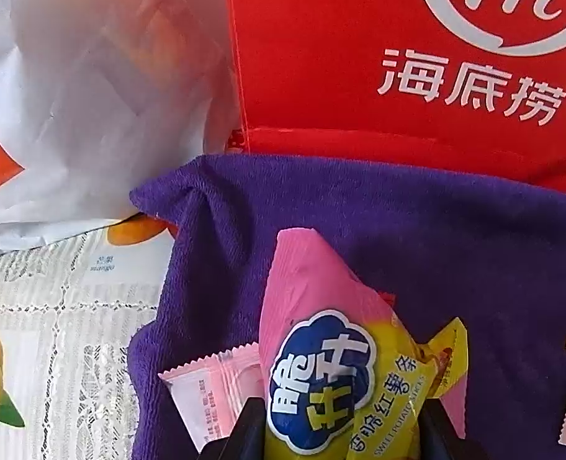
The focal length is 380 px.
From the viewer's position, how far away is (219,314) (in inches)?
6.95

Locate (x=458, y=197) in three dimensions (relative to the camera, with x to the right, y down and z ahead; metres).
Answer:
(0.096, -0.022, 0.198)

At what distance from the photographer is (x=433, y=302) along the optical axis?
7.24 inches

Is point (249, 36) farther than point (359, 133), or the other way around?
point (359, 133)

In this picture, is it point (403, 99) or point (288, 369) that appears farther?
point (403, 99)

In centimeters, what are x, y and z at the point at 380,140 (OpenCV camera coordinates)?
(5.0, -4.9, 19.6)

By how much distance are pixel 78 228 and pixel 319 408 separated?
0.20 metres

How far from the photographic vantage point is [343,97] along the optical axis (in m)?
0.18

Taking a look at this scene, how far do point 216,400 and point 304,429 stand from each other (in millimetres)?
58

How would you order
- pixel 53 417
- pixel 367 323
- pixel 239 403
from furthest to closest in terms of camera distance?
pixel 53 417 > pixel 239 403 > pixel 367 323

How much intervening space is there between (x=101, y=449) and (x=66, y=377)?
45mm

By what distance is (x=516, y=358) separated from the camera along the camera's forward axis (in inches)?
6.47

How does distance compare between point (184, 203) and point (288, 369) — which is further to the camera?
point (184, 203)

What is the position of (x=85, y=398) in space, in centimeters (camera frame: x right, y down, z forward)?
(-10.6, 7.9, 16.5)

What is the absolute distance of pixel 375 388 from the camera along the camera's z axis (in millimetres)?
85

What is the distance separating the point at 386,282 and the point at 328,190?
57 millimetres

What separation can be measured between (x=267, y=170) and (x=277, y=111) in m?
0.03

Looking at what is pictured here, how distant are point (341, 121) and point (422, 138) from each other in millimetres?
44

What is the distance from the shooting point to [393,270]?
0.19 m

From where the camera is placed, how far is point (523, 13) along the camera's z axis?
0.12 meters

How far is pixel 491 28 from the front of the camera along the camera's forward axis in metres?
0.13

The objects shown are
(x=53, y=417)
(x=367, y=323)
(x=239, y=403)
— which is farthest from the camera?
(x=53, y=417)

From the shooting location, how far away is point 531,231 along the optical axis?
20.0 cm
